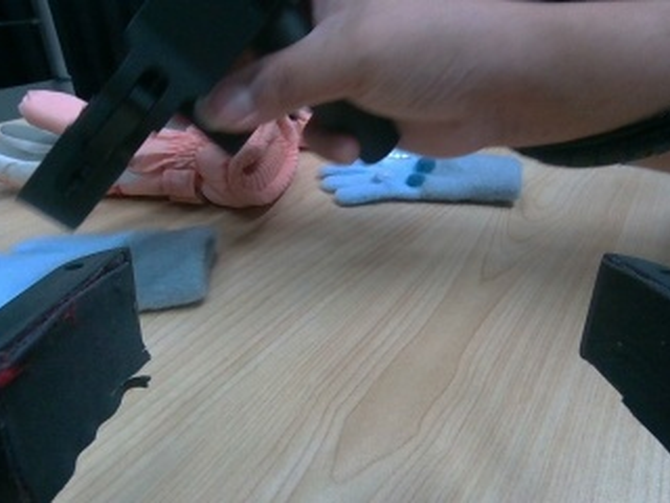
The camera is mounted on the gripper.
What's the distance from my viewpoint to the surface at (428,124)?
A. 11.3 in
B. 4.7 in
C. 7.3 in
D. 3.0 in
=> C
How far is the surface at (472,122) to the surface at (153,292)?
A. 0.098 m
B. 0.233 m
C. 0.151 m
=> C
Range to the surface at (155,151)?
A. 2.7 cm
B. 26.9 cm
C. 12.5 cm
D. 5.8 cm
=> B
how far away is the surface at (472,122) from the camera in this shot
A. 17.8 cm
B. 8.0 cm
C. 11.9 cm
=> A
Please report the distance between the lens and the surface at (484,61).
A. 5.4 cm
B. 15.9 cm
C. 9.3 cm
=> B
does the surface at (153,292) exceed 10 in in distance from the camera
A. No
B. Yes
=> A
